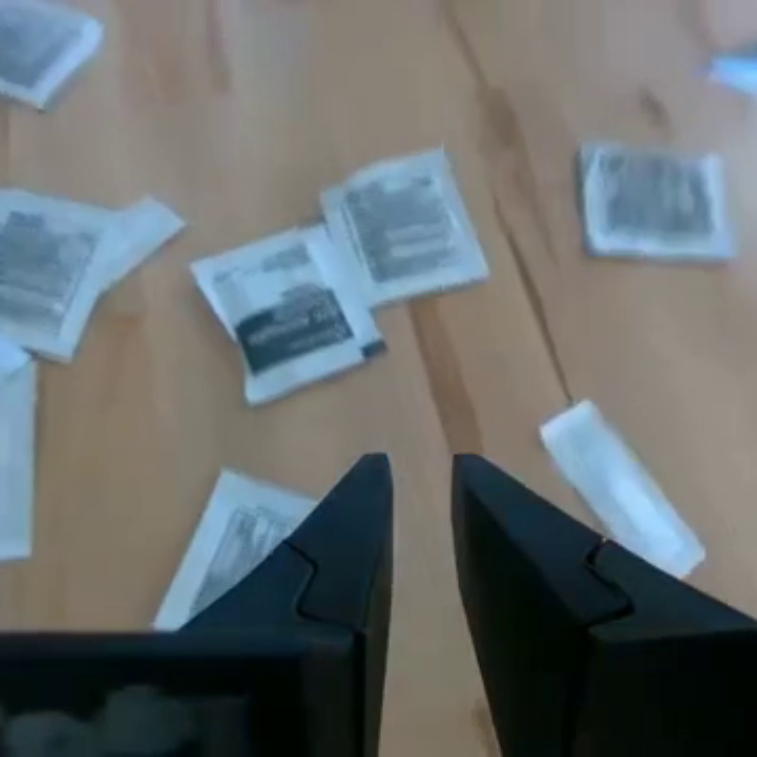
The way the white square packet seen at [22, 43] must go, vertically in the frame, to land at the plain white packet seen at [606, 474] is down.
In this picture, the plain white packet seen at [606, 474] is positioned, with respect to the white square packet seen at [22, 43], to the right.
